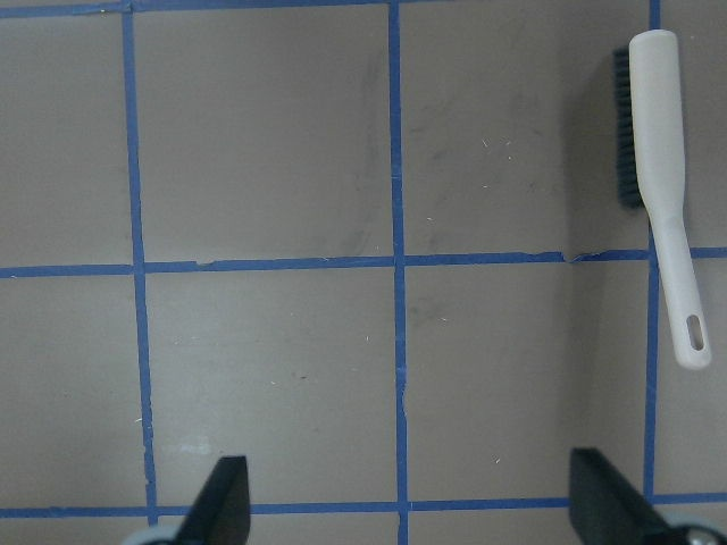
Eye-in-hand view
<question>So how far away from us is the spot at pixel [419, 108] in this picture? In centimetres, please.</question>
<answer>It's about 48.0 centimetres away.</answer>
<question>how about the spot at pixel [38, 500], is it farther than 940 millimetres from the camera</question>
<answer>nope</answer>
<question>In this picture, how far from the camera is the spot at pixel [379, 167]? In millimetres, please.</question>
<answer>Roughly 485 millimetres from the viewpoint.</answer>
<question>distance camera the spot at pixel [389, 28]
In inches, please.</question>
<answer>That's 18.7 inches.</answer>
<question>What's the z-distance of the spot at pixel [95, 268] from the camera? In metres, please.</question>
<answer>I'd say 0.494 metres.</answer>
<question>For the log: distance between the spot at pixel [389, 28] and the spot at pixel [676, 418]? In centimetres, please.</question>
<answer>That's roughly 45.3 centimetres.</answer>
